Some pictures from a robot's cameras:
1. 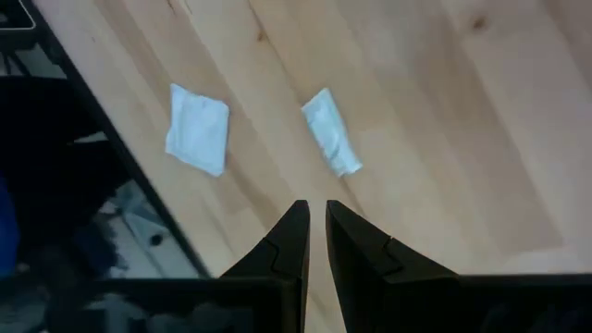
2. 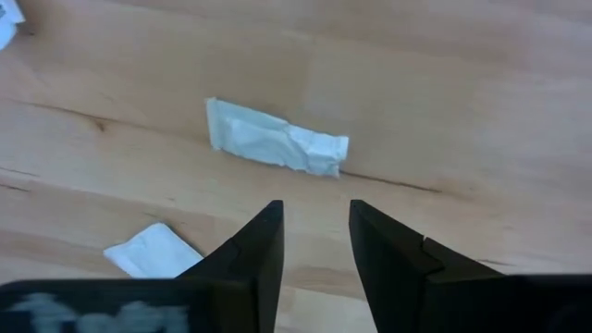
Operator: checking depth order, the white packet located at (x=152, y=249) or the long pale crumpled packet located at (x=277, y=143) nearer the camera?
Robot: the long pale crumpled packet
